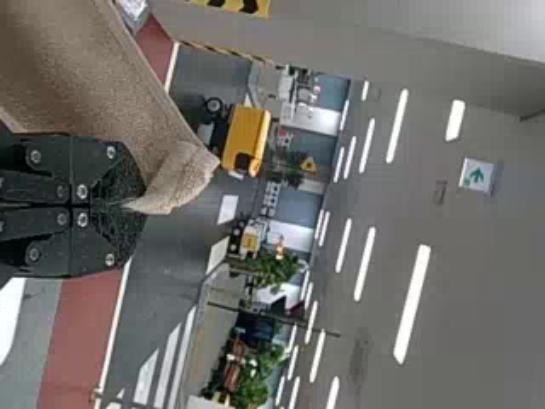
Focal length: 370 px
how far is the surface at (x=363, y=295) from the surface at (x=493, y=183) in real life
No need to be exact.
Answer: 12 feet.
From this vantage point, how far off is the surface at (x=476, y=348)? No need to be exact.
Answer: 9 feet.
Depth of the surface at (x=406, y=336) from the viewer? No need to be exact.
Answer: 13 feet.
